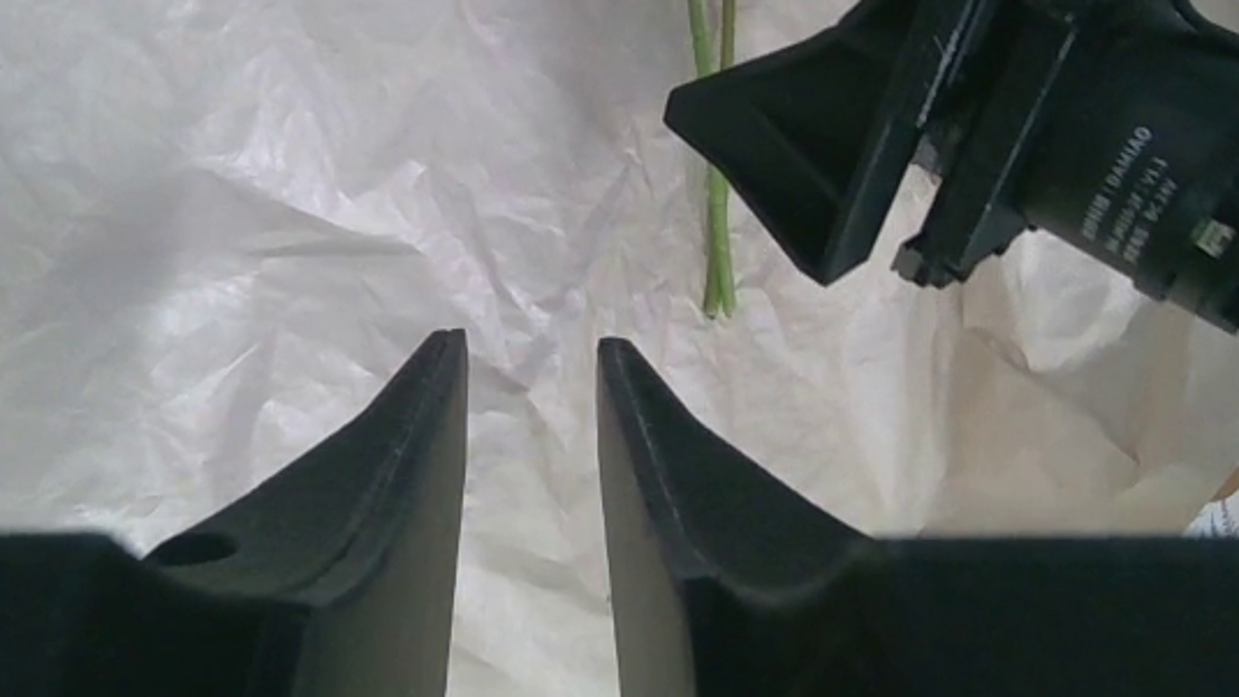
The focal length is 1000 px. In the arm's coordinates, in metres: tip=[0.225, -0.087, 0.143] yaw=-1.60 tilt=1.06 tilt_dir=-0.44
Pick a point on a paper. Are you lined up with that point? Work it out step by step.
Paper: pixel (126, 49)
Where the gripper would land if lowered vertically: (246, 321)
Error right in the picture ~ -0.031 m
Error up in the picture ~ 0.067 m
Picture right, in the arm's axes = (cos(yaw), sin(yaw)) = (cos(-1.60), sin(-1.60)) = (-0.029, -1.000)
Picture up, in the arm's axes = (-sin(yaw), cos(yaw)) = (1.000, -0.029)
Move = error right * picture right + error up * picture up = -0.031 * (-0.029, -1.000) + 0.067 * (1.000, -0.029) = (0.068, 0.029) m
New position = tip + move = (0.225, -0.087) + (0.068, 0.029) = (0.293, -0.058) m
Distance to move = sqrt(0.068**2 + 0.029**2) = 0.074 m
Lined up (within 0.02 m)? 0.074 >= 0.02, so no
